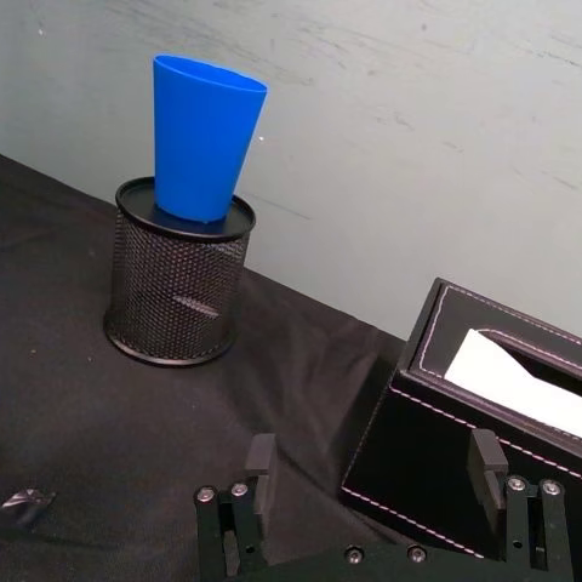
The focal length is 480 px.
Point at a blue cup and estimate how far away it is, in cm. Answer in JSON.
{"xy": [207, 103], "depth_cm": 24.4}
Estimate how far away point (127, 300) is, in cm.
29.4
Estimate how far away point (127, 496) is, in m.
0.23
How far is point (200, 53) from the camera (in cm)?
69.6
